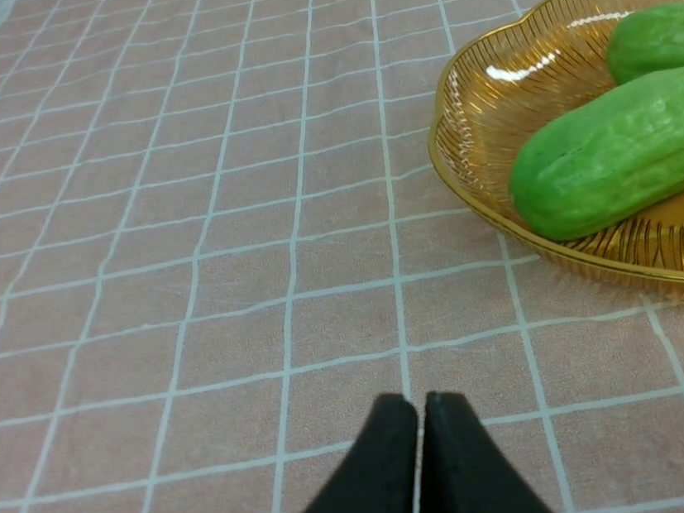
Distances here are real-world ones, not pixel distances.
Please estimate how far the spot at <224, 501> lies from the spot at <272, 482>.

1.8 cm

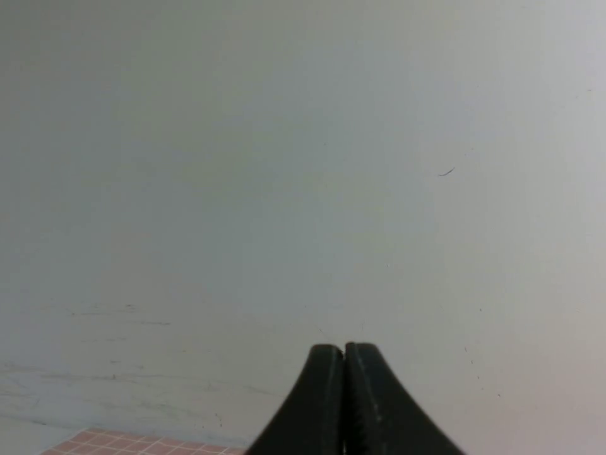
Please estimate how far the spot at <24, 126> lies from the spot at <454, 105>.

68.9 cm

